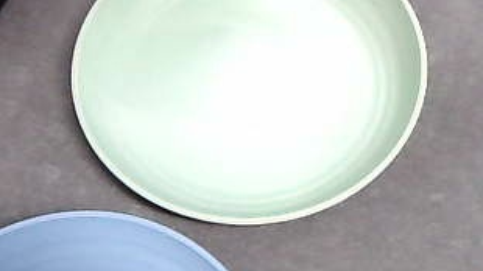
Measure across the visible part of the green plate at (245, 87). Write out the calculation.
Physical span ≈ 20.2 cm
Edges: (73, 51), (423, 101)
Span in pixels = √((423 - 73)² + (101 - 51)²) = 354 px
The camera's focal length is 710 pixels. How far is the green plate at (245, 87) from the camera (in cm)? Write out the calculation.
Depth = focal length × physical span / span in pixels = 710 × 20.2 / 354 = 40.5 cm
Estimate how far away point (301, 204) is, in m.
0.374
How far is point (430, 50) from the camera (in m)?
0.422
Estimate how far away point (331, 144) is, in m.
0.399
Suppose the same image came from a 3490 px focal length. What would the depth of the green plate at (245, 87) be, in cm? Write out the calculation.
Depth = focal length × physical span / span in pixels = 3490 × 20.2 / 354 = 199.1 cm
